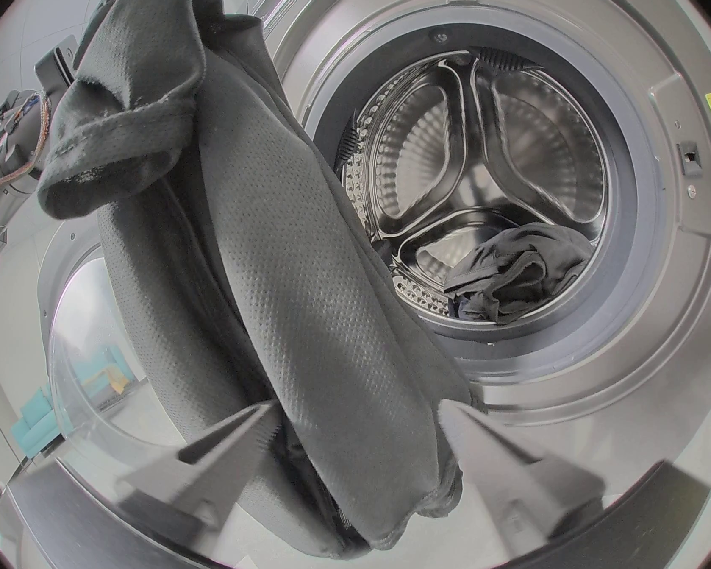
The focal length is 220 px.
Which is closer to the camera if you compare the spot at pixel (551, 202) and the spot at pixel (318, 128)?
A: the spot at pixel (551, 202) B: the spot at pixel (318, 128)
B
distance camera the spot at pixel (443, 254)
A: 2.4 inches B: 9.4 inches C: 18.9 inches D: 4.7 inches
C
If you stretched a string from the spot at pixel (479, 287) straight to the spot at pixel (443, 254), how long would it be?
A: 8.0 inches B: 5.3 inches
A
